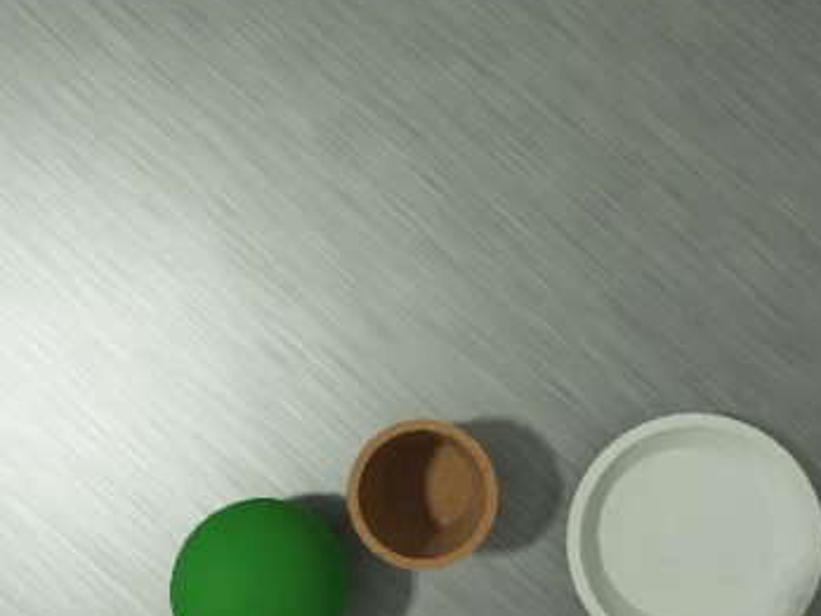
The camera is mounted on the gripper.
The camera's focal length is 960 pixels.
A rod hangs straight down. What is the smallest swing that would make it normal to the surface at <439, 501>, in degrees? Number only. 0
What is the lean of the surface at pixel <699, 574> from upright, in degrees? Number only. 90
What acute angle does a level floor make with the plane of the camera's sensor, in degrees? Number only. 7
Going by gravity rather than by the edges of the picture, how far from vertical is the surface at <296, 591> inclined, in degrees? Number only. 56
